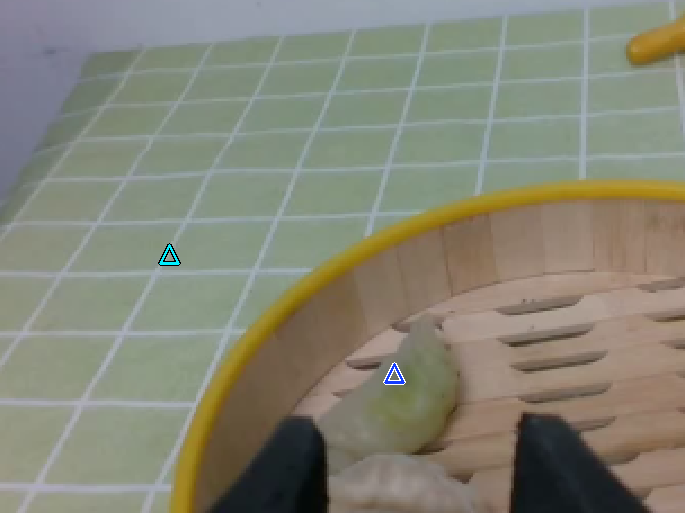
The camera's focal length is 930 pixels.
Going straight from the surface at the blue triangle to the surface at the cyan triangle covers 16.1 centimeters.
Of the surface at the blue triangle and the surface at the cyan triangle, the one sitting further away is the surface at the cyan triangle.
